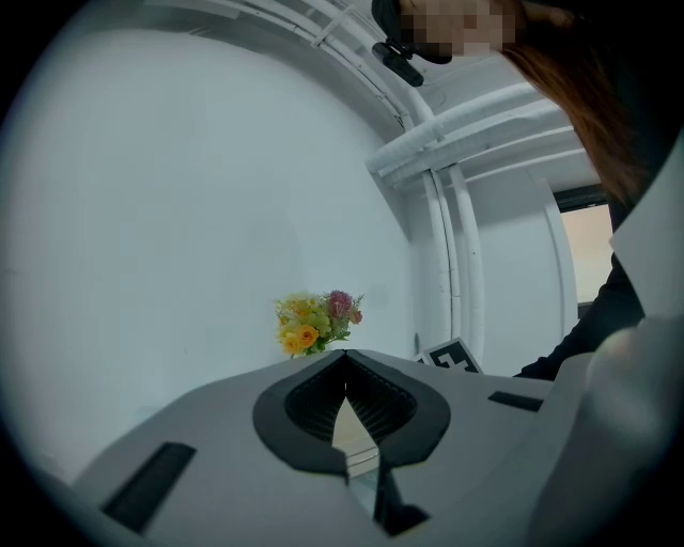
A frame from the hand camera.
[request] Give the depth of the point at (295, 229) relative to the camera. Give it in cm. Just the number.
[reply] 61
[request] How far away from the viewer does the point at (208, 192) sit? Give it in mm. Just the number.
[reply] 397
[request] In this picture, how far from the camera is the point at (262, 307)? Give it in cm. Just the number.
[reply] 49
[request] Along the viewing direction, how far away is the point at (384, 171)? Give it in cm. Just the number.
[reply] 113
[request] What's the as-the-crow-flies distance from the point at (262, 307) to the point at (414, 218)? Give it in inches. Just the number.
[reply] 53
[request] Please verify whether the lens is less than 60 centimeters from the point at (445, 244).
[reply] no
